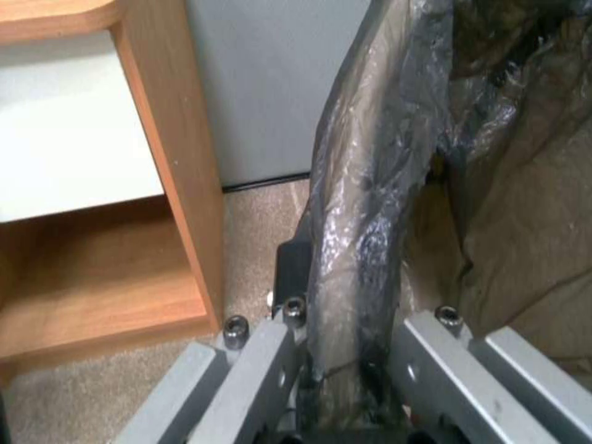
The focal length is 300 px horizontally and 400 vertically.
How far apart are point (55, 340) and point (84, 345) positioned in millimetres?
43

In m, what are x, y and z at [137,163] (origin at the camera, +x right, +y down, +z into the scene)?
(-0.159, -0.047, 0.305)

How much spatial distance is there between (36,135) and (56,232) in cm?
46.1

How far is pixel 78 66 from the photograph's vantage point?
0.793 feet

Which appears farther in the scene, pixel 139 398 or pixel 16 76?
pixel 139 398

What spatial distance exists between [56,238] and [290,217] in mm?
494

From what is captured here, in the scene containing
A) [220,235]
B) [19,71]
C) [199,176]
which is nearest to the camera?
[19,71]

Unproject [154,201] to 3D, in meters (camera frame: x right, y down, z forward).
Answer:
(-0.315, -0.038, 0.681)

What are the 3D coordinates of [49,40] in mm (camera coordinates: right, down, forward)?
(-183, -104, 225)

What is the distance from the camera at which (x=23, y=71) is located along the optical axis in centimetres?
23.2

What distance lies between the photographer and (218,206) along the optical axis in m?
0.649

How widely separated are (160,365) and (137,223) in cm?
23.7

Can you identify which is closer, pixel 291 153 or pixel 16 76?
pixel 16 76

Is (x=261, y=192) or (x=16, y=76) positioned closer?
(x=16, y=76)

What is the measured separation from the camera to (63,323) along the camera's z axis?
0.515m

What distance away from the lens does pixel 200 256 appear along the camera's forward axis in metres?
0.441

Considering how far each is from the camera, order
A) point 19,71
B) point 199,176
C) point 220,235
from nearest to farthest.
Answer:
point 19,71
point 199,176
point 220,235

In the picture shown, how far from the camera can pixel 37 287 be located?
55.6 cm

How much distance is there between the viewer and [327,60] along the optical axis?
24.39 inches

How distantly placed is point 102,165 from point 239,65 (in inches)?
14.25

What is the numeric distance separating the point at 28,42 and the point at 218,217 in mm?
426

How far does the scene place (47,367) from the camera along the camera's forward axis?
20.69 inches

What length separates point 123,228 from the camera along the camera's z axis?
0.635 metres
